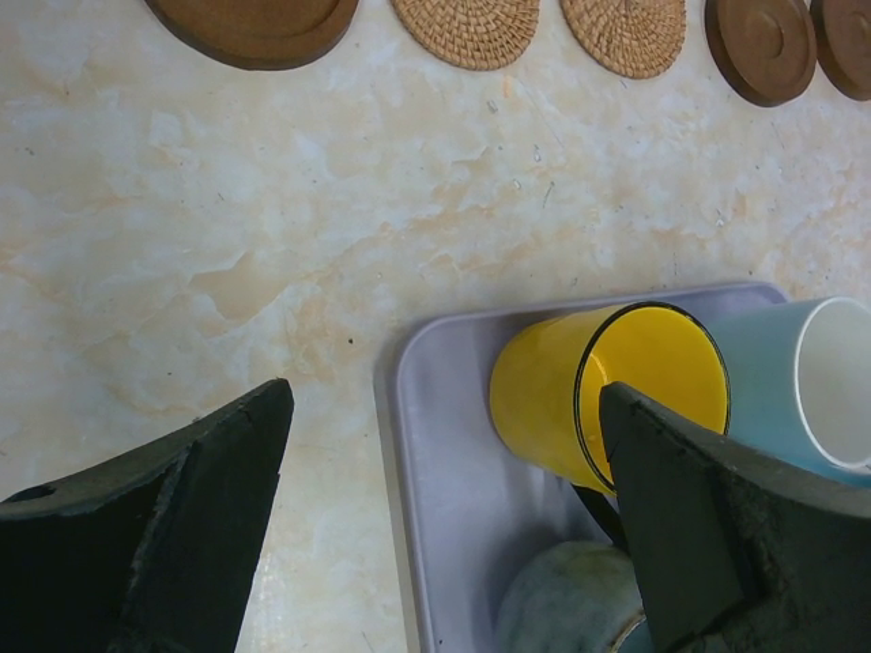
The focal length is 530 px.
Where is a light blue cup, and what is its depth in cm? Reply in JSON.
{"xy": [796, 357], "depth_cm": 23.9}
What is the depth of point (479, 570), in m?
0.28
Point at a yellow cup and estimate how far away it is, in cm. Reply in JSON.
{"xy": [648, 346], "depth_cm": 26.8}
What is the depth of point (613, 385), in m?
0.14
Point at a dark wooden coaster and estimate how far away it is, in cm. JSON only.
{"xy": [252, 34], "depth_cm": 25.0}
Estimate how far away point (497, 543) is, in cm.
28.6
